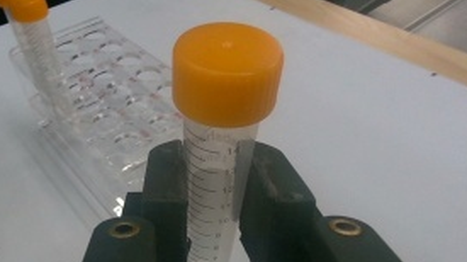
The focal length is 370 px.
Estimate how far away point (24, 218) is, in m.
0.258
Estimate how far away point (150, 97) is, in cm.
23.1
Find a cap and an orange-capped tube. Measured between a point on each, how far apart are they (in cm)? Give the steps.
Cap: pixel (28, 2), depth ≈ 20.9 cm
Orange-capped tube: pixel (228, 56), depth ≈ 5.8 cm
Difference across the image ≈ 12.6 cm
Depth difference = 20.9 − 5.8 = 15.1 cm
Total distance = √(difference across the image² + depth difference²) = √(12.6² + 15.1²) = 19.7 cm
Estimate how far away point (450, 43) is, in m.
1.691
